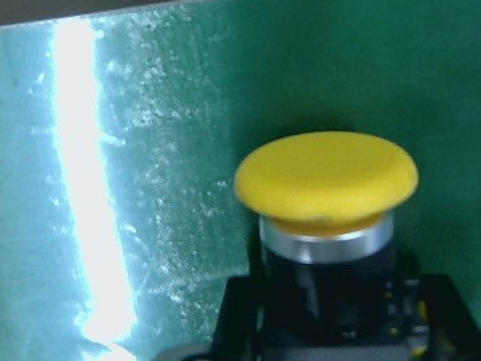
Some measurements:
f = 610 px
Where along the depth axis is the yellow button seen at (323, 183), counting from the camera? 0.132 meters
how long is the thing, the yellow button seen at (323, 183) 0.041 meters
